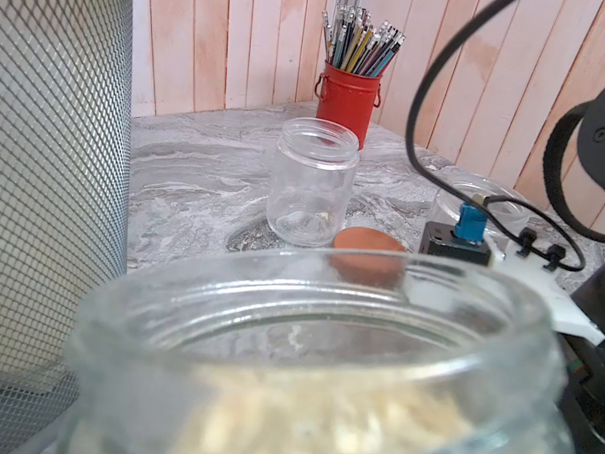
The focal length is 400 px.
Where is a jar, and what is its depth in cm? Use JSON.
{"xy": [317, 146], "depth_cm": 36.8}
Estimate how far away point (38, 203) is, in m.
0.139
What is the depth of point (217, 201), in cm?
43.4
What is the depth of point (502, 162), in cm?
72.6
